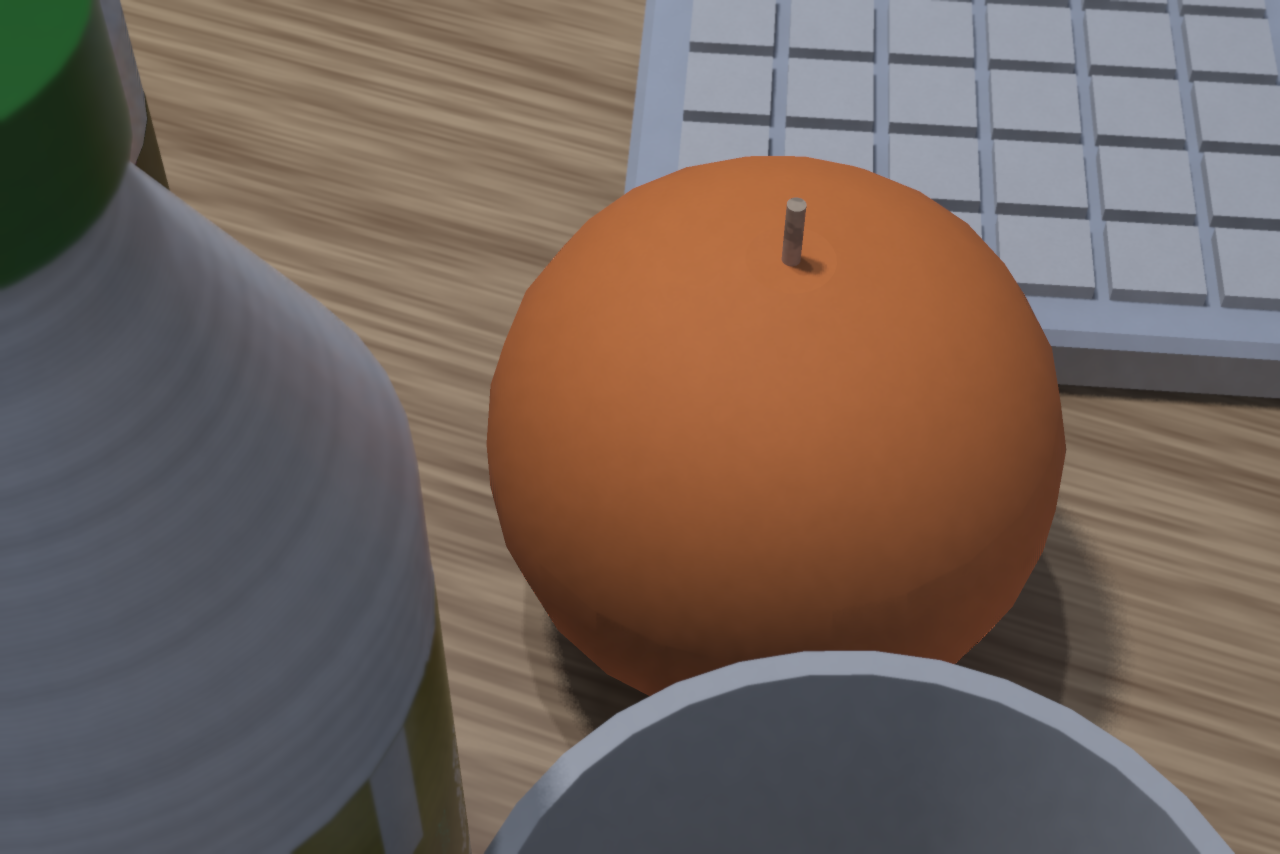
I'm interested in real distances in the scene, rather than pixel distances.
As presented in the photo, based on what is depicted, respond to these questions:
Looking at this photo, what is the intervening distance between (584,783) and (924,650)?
7.2 cm

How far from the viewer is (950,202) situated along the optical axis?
347 millimetres

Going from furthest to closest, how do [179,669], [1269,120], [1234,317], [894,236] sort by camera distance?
[1269,120], [1234,317], [894,236], [179,669]

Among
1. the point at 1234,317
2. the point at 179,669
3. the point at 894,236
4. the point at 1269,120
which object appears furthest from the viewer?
the point at 1269,120

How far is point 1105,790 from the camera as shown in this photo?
8.16 inches

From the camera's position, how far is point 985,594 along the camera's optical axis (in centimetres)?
26.1

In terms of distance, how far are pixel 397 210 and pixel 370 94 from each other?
0.033 m

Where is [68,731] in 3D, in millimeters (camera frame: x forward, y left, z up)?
(147, 43, -23)

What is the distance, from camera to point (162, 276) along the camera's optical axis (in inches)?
5.69

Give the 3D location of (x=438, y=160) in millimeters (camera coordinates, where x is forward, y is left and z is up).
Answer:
(375, 39, 51)

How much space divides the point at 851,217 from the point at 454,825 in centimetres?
10.0

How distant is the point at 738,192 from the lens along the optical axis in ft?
0.871

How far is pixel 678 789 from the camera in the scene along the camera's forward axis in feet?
0.713

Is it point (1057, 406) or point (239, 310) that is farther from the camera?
point (1057, 406)

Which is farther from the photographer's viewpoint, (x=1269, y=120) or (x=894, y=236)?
(x=1269, y=120)

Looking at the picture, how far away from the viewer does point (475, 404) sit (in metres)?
0.338

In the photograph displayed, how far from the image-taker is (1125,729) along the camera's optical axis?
30.0 cm

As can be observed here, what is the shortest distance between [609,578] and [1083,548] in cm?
10.0

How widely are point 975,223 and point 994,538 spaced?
0.329ft

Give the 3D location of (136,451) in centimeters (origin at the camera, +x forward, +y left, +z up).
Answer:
(14.3, 3.7, -0.2)

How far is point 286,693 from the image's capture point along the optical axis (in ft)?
0.510

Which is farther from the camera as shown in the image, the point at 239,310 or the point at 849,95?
the point at 849,95
